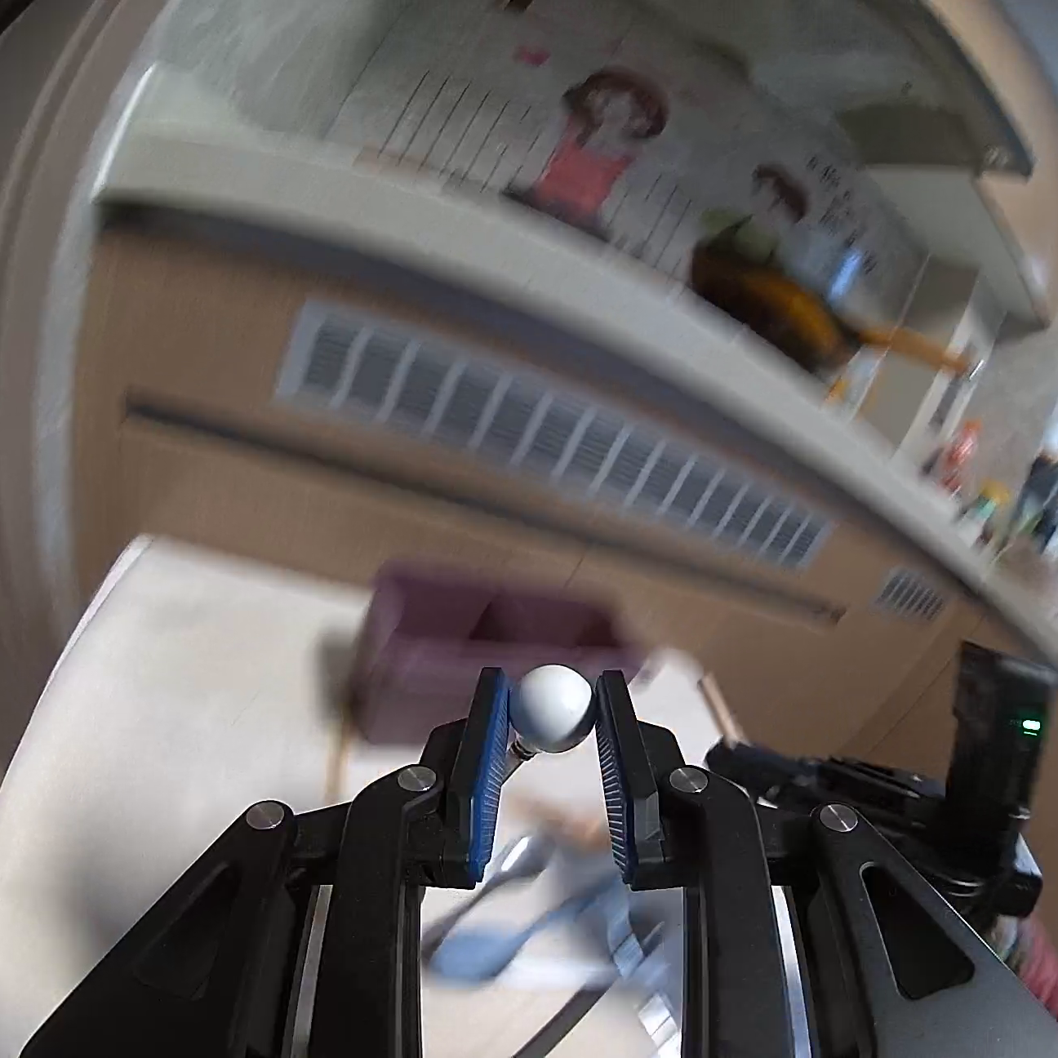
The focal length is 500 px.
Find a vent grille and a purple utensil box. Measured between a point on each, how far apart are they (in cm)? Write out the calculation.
Vent grille: at (349, 363), depth: about 33.0 cm
Purple utensil box: at (435, 624), depth: about 34.6 cm
Gap across the image: about 20.0 cm
Depth gap = 34.6 - 33.0 = 1.6 cm
Distance = sqrt(gap across the image^2 + depth gap^2) = sqrt(20.0^2 + 1.6^2) = 20.1 cm
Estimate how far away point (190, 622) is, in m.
0.293
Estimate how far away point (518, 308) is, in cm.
34.0
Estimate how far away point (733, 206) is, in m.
0.803
